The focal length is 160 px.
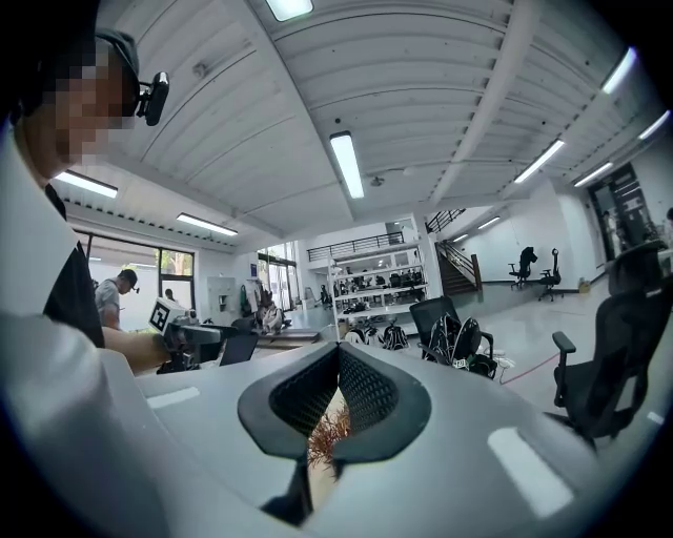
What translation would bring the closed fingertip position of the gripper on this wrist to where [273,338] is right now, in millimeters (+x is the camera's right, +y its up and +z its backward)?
(-1600, -1789, -3448)

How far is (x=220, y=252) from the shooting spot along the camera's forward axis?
3984 millimetres

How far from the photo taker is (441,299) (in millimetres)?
1367

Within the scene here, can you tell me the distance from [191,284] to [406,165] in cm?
539.9

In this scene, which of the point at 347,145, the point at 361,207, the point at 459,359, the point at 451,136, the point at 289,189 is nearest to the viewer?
the point at 459,359

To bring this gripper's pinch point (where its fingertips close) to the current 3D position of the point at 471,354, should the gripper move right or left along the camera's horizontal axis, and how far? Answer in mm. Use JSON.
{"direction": "right", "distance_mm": 981}

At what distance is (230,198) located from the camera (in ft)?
7.263

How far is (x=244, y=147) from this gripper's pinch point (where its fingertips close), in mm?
2160

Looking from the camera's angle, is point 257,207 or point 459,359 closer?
point 459,359

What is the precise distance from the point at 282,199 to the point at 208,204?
1.241 meters

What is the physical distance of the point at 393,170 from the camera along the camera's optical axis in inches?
75.95

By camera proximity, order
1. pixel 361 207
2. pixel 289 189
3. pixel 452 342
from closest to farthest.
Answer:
pixel 452 342 → pixel 289 189 → pixel 361 207

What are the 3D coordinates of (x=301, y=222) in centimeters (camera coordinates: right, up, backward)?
(-91.0, 104.3, -372.1)

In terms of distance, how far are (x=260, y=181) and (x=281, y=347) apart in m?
3.370

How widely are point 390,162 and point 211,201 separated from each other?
9.394ft

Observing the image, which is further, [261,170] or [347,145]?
[261,170]

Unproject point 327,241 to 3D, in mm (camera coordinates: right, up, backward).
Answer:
(-427, 921, -6042)

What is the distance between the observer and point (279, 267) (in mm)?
5363

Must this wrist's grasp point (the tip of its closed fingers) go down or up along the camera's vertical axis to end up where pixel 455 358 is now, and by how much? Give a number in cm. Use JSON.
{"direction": "down", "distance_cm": 62.6}

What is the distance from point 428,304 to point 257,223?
11.237ft

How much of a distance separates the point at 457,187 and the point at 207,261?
20.940 feet

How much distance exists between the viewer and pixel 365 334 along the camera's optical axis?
2.630m

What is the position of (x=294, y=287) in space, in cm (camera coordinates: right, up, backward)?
(-161.0, -83.1, -567.1)

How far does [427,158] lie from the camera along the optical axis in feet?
6.345

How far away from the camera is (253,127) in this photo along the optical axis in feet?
3.858

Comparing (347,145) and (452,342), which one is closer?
(452,342)

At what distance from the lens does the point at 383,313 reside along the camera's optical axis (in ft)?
9.298
